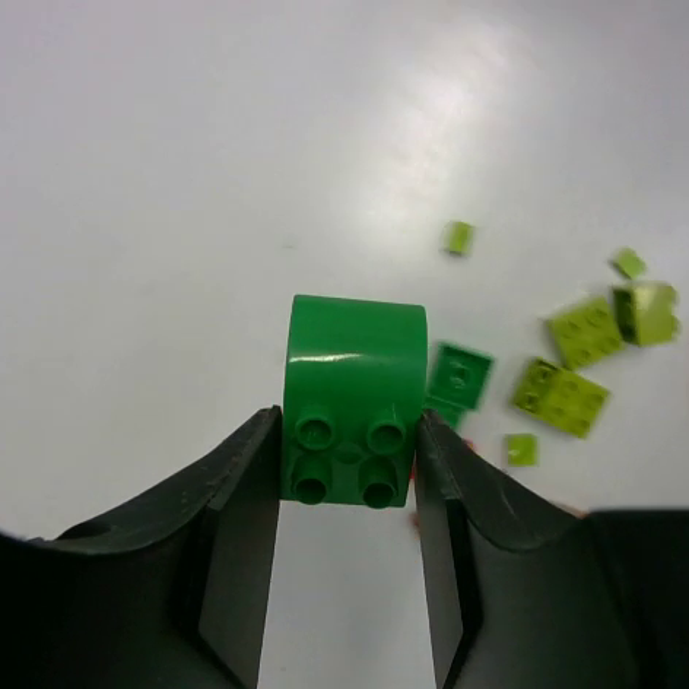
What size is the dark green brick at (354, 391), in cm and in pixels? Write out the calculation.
Physical size: about 5.1 cm
Edges: (347, 503), (360, 301)
Size in the image = sqrt((360 - 347)^2 + (503 - 301)^2) = 202 px
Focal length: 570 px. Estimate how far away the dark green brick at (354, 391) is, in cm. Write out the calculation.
Distance = focal length * physical size / size in the image = 570 * 5.1 / 202 = 14.4 cm
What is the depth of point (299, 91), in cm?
32.3
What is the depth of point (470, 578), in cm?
6.9
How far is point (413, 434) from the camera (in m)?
0.136
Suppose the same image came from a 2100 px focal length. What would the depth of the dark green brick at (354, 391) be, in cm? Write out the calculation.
Distance = focal length * physical size / size in the image = 2100 * 5.1 / 202 = 53.0 cm
